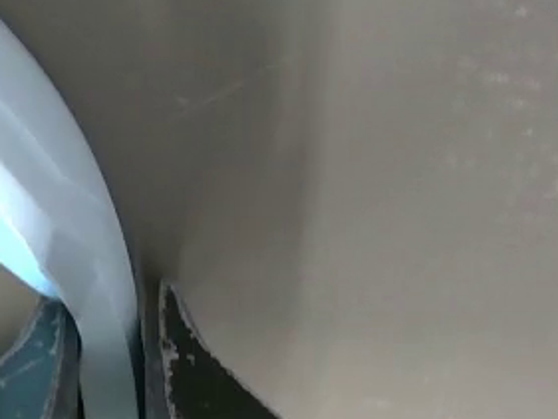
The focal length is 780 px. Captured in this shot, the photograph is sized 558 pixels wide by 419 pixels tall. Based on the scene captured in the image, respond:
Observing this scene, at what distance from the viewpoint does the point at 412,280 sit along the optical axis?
14.4 cm

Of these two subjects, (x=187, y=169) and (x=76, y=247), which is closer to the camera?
(x=76, y=247)

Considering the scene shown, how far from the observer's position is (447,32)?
0.399 feet

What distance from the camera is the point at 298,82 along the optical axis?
127 mm

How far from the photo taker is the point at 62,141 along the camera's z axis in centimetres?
11.2

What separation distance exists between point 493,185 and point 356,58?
0.102 ft

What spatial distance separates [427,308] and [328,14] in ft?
0.19

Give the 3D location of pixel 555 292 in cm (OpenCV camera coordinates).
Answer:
(4.6, 1.4, 14.3)

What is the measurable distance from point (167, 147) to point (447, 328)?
0.198 feet

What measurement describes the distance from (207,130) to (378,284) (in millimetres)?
42

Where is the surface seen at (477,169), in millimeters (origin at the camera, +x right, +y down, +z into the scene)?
(31, -6, 132)

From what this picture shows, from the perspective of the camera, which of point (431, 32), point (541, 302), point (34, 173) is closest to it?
point (34, 173)

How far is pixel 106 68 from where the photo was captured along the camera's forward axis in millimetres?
127

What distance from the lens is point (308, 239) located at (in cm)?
14.1

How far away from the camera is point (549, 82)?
12.5 cm

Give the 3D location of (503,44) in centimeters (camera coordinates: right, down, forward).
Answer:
(3.3, -2.5, 12.2)

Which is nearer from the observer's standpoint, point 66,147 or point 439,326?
point 66,147

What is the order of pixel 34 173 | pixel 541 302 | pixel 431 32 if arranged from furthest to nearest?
pixel 541 302 → pixel 431 32 → pixel 34 173

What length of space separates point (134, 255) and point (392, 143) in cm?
5.1

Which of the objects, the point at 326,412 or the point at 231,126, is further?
the point at 326,412

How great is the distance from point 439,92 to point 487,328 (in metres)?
0.05

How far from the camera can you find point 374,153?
13.2 cm

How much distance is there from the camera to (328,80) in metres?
0.13
